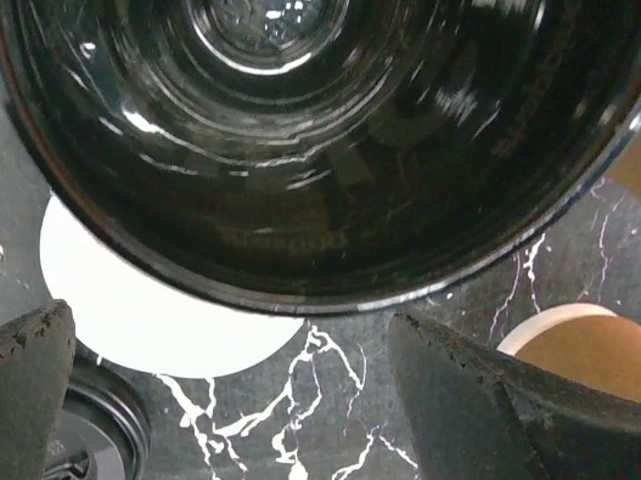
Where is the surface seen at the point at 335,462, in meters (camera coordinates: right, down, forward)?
(0.007, 0.108, 0.255)

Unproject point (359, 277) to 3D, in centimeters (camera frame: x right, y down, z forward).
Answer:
(0.6, 0.6, 9.1)

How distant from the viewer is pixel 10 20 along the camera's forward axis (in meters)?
0.060

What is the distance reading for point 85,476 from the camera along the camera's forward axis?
7.95 inches

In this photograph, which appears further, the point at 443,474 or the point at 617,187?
the point at 617,187

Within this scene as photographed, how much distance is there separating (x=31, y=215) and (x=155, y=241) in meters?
0.118

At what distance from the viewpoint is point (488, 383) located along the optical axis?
0.316ft

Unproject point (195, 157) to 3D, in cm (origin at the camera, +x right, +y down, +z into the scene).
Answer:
(-2.6, -1.7, 10.6)

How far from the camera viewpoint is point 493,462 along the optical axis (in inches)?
3.72

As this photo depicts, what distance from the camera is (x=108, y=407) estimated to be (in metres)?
0.197

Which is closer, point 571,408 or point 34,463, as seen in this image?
point 571,408

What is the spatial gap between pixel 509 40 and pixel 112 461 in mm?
195

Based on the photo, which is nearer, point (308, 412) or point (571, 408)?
point (571, 408)

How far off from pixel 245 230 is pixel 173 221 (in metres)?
0.013

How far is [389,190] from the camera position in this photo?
0.105 metres

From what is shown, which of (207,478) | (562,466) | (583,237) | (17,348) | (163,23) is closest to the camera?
(562,466)

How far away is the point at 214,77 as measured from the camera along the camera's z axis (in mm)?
145

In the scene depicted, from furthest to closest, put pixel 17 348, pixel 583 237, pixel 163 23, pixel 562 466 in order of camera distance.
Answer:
1. pixel 583 237
2. pixel 163 23
3. pixel 17 348
4. pixel 562 466

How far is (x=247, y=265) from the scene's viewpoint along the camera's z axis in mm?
89

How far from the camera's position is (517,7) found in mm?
94

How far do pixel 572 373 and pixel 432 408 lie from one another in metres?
0.101

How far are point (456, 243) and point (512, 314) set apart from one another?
0.153 metres
